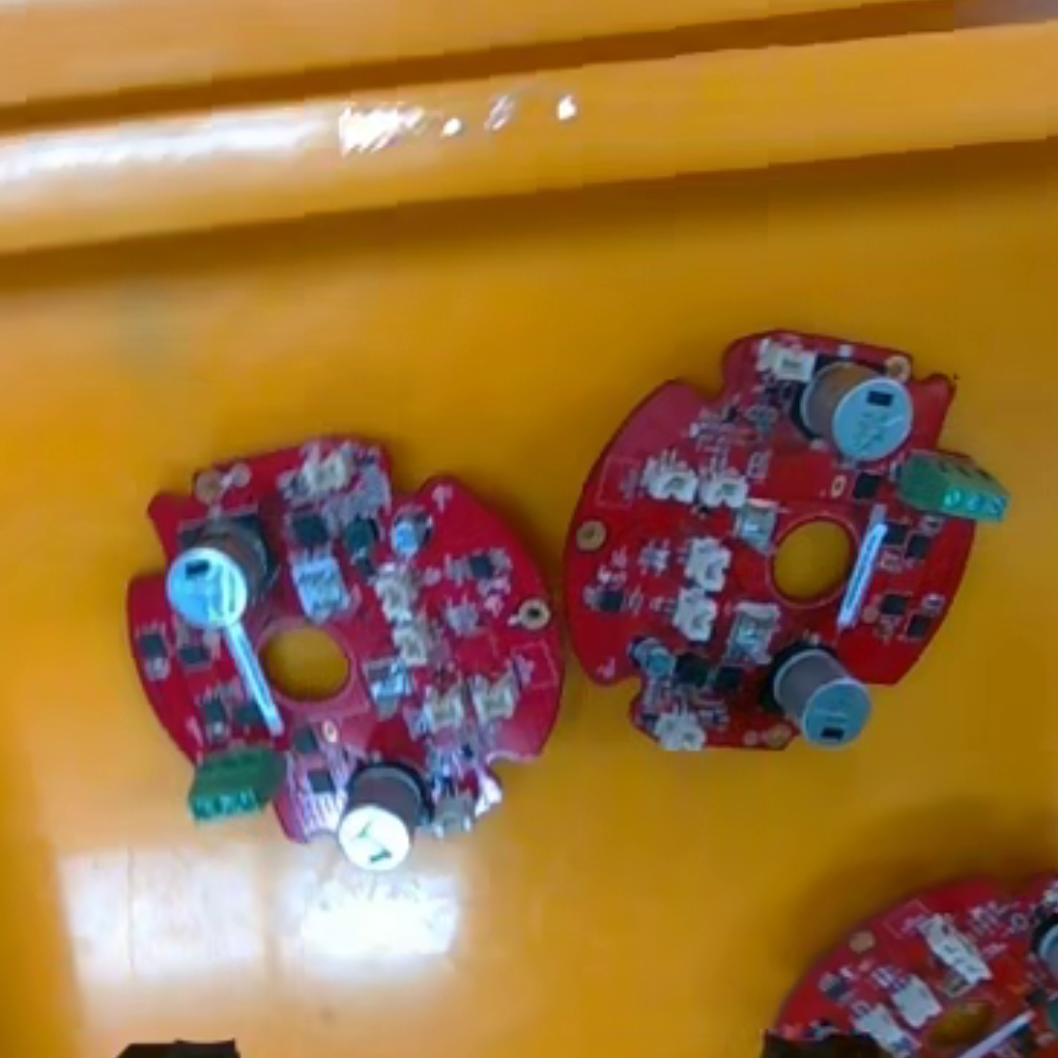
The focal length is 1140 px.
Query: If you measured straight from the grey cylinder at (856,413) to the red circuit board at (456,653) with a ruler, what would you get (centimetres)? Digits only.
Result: 9.3
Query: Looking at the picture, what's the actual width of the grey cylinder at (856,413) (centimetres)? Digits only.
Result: 2.0
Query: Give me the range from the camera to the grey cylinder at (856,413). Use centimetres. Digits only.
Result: 21.0
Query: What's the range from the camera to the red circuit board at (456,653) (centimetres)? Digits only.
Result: 23.7
